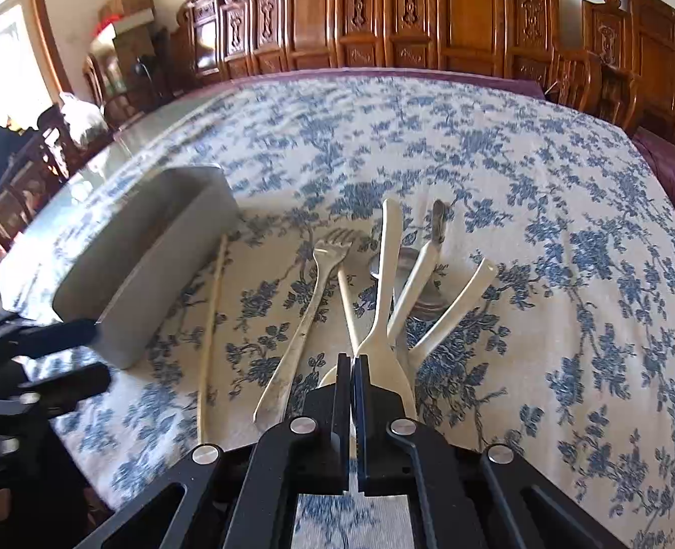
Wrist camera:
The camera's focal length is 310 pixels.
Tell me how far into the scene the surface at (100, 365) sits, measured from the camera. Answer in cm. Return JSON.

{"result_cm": 11.4}

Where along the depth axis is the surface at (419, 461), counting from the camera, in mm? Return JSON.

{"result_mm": 62}

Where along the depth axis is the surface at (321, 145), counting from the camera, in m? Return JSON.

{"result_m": 0.388}

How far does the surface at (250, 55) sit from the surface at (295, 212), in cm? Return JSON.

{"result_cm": 153.7}

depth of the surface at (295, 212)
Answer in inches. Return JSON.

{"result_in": 11.8}

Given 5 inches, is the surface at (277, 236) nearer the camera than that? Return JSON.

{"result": false}

